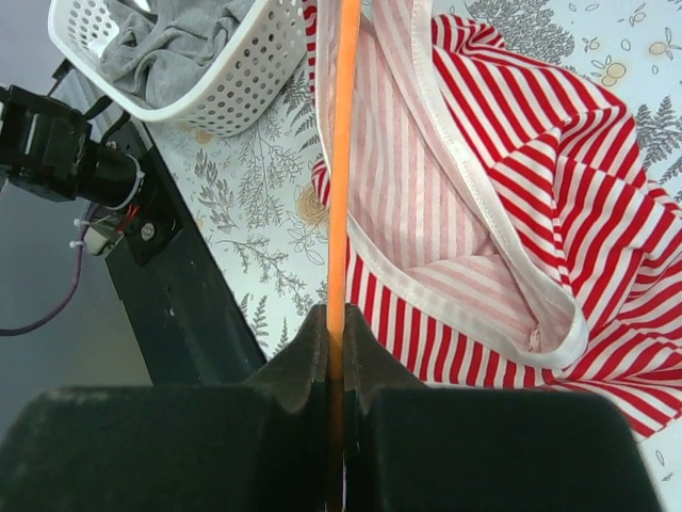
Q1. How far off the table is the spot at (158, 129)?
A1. Its height is 0 mm.

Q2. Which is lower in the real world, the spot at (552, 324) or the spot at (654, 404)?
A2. It's the spot at (654, 404).

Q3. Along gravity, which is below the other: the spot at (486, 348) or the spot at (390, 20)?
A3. It's the spot at (486, 348).

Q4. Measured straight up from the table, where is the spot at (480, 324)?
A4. It's 65 mm up.

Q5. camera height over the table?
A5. The camera is at 286 mm.

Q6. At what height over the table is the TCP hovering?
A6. The tips are 155 mm up.

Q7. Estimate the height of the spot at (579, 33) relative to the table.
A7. Its height is 0 mm.

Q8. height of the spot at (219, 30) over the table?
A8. It's 58 mm up.

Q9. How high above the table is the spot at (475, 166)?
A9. Its height is 64 mm.

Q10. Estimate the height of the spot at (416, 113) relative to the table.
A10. Its height is 67 mm.

